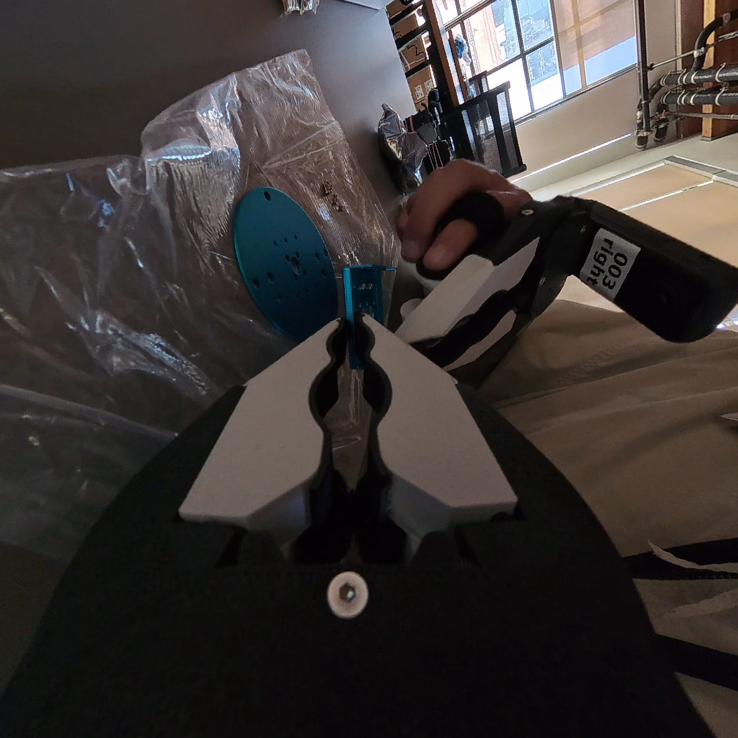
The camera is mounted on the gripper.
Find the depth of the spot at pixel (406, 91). 541mm.
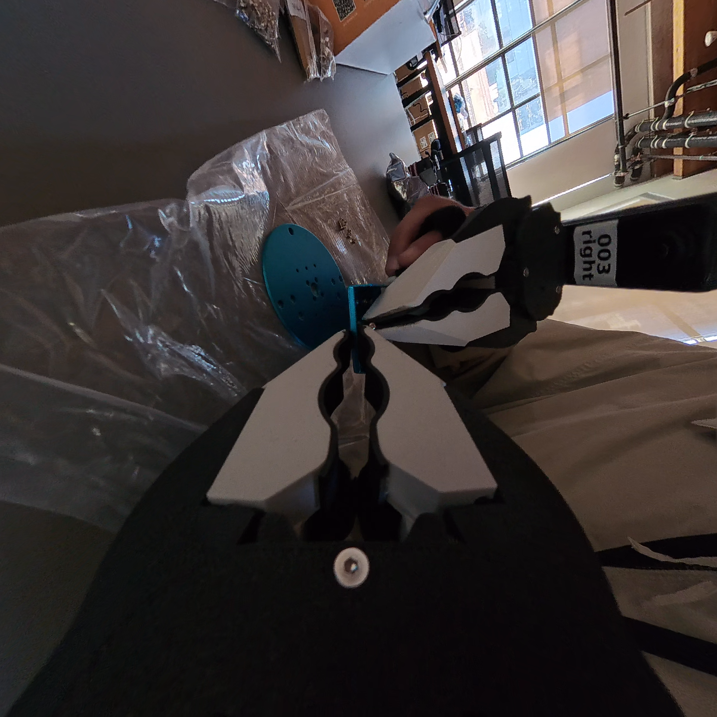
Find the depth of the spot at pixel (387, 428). 81mm.
